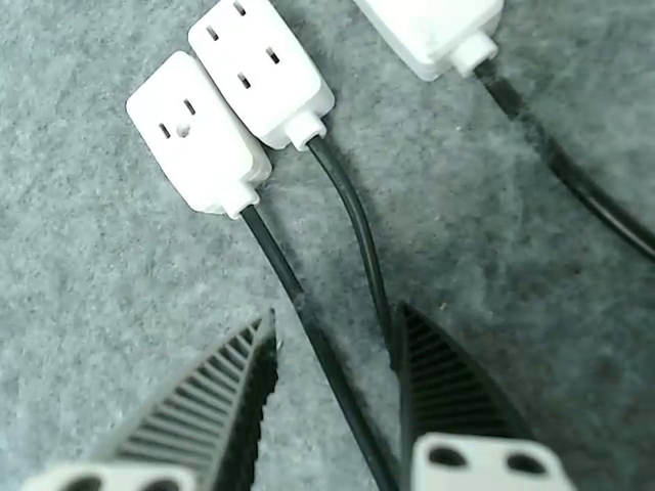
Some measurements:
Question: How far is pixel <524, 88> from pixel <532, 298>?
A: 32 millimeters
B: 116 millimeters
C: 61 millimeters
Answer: C

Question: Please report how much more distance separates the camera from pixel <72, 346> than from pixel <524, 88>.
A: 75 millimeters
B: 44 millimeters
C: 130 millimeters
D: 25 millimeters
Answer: B

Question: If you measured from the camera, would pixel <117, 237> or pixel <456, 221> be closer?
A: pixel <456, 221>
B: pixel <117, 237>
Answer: A

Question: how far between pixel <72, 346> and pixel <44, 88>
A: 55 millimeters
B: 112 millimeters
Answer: B

